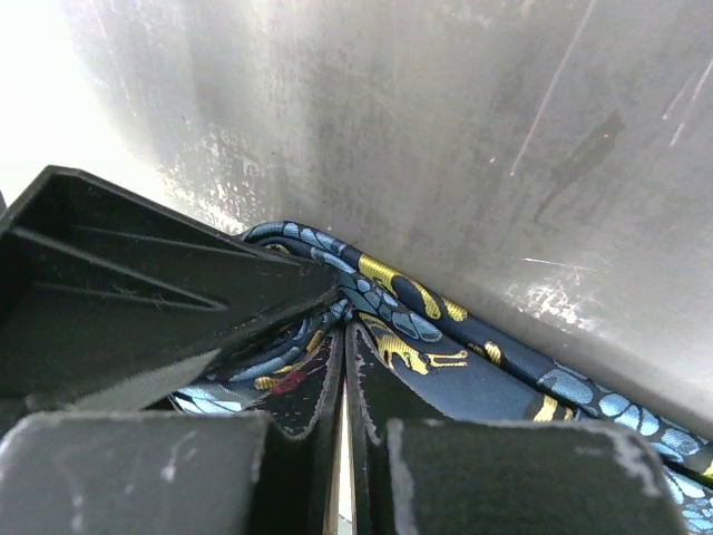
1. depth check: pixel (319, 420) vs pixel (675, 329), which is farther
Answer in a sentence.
Between pixel (319, 420) and pixel (675, 329), the more distant from the lens is pixel (675, 329).
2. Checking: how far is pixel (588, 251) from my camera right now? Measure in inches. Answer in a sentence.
In camera coordinates, pixel (588, 251) has a depth of 3.7 inches.
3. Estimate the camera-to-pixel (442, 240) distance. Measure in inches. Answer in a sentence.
In this image, the depth of pixel (442, 240) is roughly 4.4 inches.
